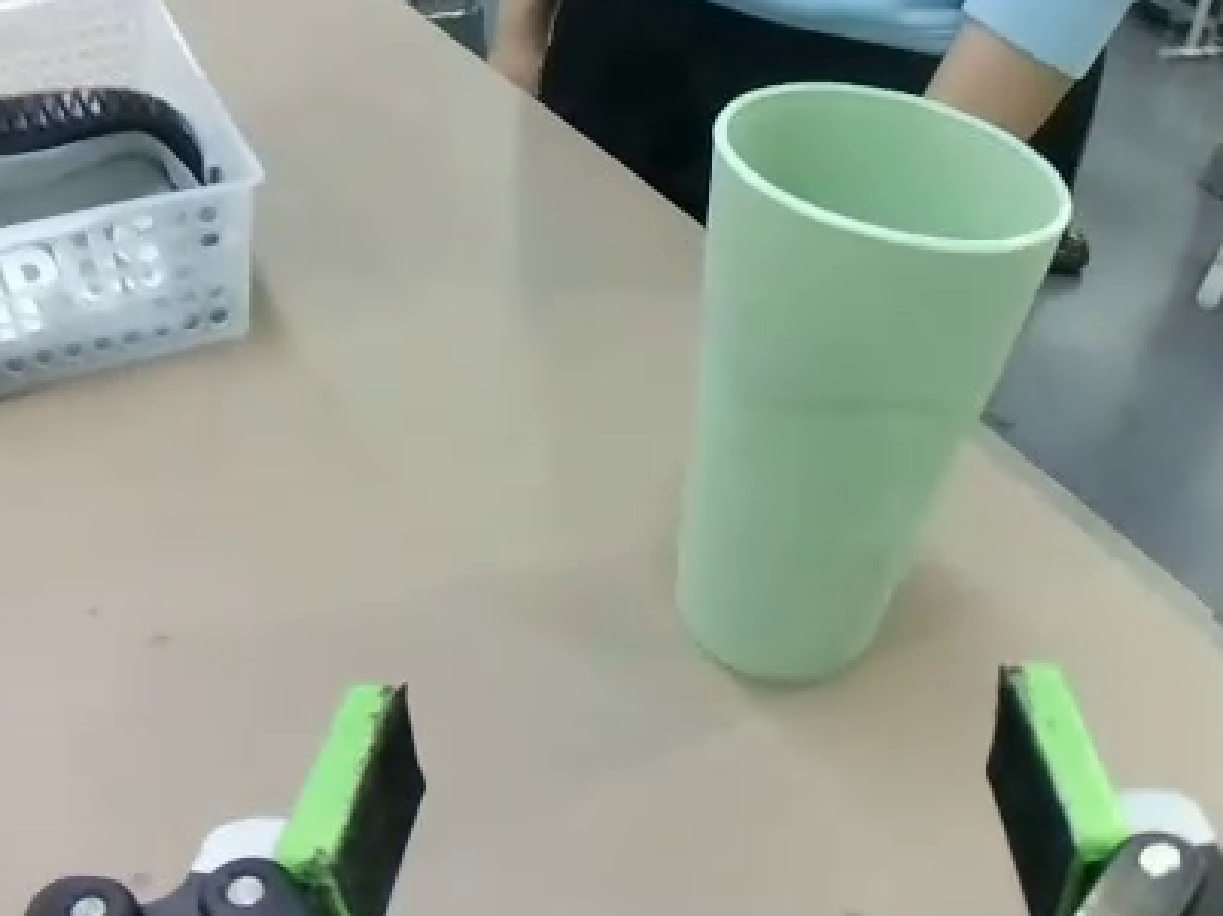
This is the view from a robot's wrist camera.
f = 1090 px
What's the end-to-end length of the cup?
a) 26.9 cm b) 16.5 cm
b
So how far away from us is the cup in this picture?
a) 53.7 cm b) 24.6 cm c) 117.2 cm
b
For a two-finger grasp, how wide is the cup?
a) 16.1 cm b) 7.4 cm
b
